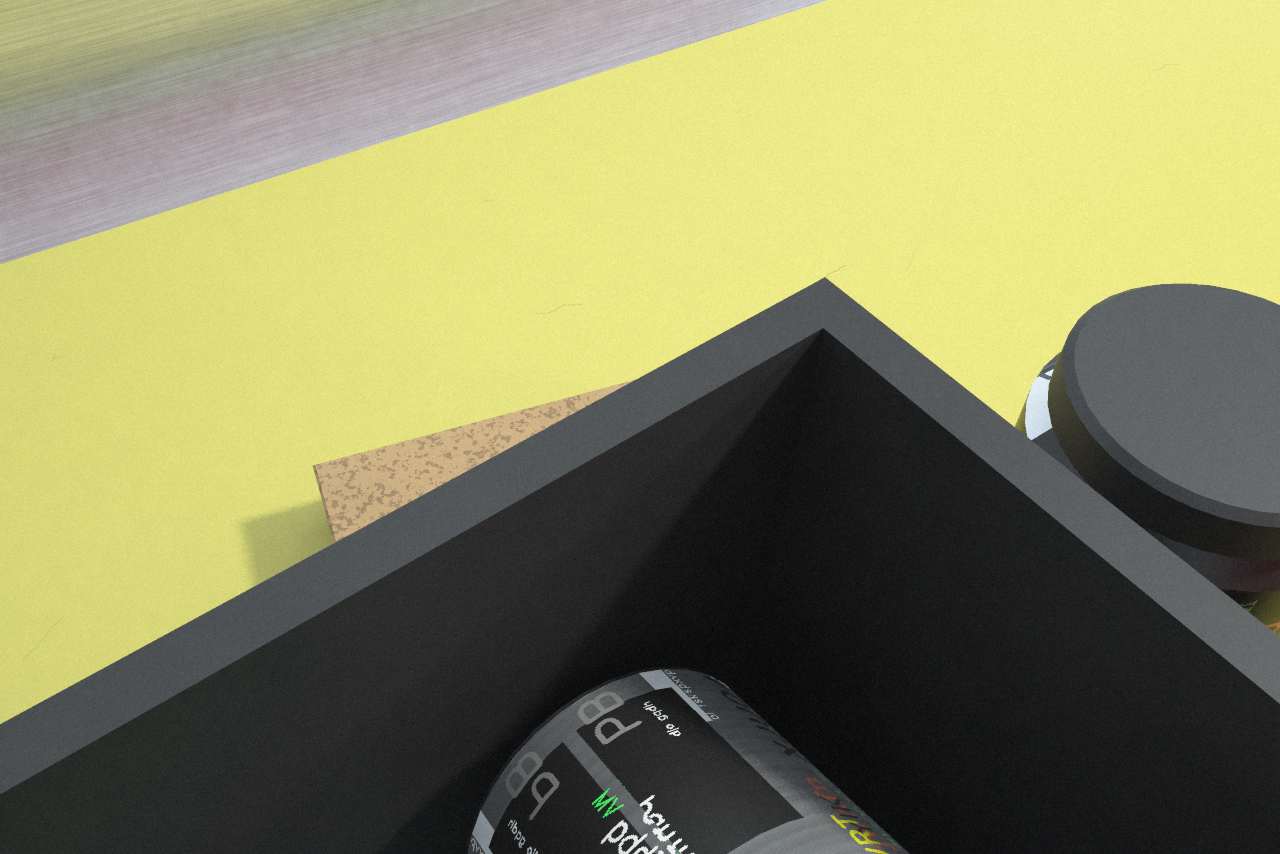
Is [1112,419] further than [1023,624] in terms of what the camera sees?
Yes

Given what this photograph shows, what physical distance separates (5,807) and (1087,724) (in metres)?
0.16

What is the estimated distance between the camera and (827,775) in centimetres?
28.7

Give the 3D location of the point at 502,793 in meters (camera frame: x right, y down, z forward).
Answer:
(-0.025, 0.065, 0.210)

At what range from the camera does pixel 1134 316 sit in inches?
10.52

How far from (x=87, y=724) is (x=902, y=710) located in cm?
15.6

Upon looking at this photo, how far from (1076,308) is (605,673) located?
0.30 meters

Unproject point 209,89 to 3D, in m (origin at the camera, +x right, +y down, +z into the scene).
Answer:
(-0.192, -0.151, 0.526)

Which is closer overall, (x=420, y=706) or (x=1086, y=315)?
(x=420, y=706)

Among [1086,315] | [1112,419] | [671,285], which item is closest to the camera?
[1112,419]

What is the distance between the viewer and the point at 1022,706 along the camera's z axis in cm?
20.8

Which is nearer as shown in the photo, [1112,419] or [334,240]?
[1112,419]

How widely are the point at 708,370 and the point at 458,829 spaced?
4.46 inches

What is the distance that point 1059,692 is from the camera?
19.8cm

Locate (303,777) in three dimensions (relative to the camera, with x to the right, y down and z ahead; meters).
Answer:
(-0.054, 0.056, 0.189)

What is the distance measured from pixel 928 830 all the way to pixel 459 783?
10.4 centimetres

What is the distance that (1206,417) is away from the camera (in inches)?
9.74

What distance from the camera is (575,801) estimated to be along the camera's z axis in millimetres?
199

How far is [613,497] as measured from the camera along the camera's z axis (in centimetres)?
19.6

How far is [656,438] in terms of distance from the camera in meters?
0.19

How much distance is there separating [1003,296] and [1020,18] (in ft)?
0.71

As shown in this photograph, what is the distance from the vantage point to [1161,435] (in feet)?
0.80

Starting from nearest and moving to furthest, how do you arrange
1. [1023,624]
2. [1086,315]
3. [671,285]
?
[1023,624]
[1086,315]
[671,285]
